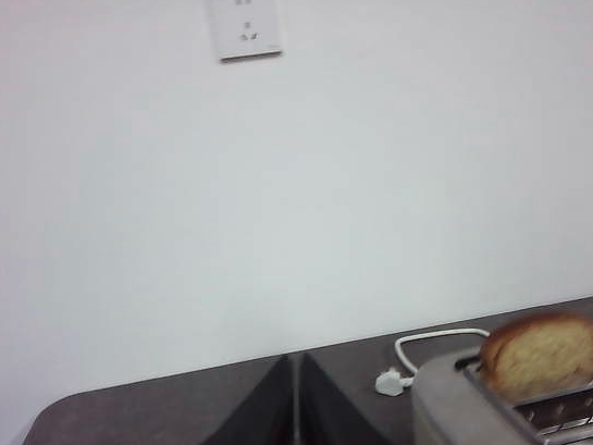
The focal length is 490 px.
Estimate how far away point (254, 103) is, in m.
0.738
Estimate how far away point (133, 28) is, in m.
0.695
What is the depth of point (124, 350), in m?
0.793
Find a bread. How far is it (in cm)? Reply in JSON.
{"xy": [539, 355], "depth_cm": 40.9}
